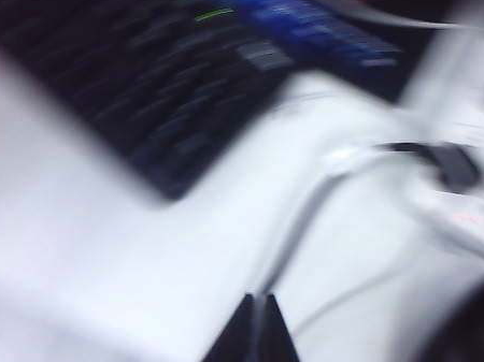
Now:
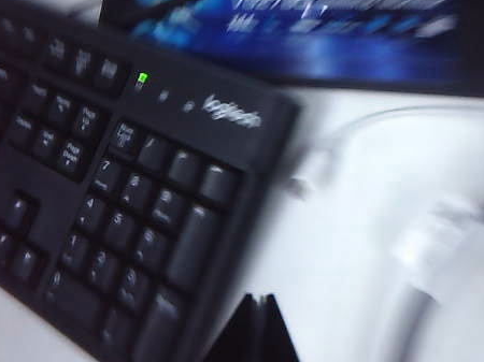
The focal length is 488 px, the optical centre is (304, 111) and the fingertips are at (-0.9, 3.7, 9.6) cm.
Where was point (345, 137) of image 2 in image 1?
[307, 98]
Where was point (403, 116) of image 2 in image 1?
[342, 100]
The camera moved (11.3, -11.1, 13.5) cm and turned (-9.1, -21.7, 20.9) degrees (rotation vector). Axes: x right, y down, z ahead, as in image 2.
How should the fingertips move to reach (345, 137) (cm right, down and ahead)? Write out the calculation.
Match in image 1: (307, 98)
Lens distortion: small
Corrected for the turn = (307, 98) rotated by (9.1, 21.7, -20.9) degrees = (479, -20)
Disparity in y = -20 - 137 = -157 px
Pixels from centre = -20 - 111 = -131 px
Depth = (focal length · move down - pixels from centre · move ahead) / disparity = (488 · (-11.1) - (-131) · 13.5) / (-157) = (-5416.8 - (-1768.5)) / (-157) = -3648.3 / (-157) = 23.2 cm
Right of the camera = (x - centre x) · depth / focal length = (345 - 304) · 23.2 / 488 = 1.9 cm
Down from the camera = (y - centre y) · depth / focal length = (137 - 111) · 23.2 / 488 = 1.2 cm
From the fingertips = (right, down, depth) - fingertips = (1.9, 1.2, 23.2) - (-0.9, 3.7, 9.6) = (2.8, -2.5, 13.6) cm
Between the fingers? no
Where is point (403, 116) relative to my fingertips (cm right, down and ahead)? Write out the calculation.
Match in image 1: (342, 100)
Lens distortion: small
Corrected for the turn = (342, 100) rotated by (9.1, 21.7, -20.9) degrees = (519, -34)
Disparity in y = -34 - 116 = -150 px
Pixels from centre = -34 - 111 = -145 px
Depth = (focal length · move down - pixels from centre · move ahead) / disparity = (488 · (-11.1) - (-145) · 13.5) / (-150) = (-5416.8 - (-1957.5)) / (-150) = -3459.3 / (-150) = 23.1 cm
Right of the camera = (x - centre x) · depth / focal length = (403 - 304) · 23.1 / 488 = 4.7 cm
Down from the camera = (y - centre y) · depth / focal length = (116 - 111) · 23.1 / 488 = 0.2 cm
From the fingertips = (right, down, depth) - fingertips = (4.7, 0.2, 23.1) - (-0.9, 3.7, 9.6) = (5.6, -3.5, 13.5) cm
Between the fingers? no
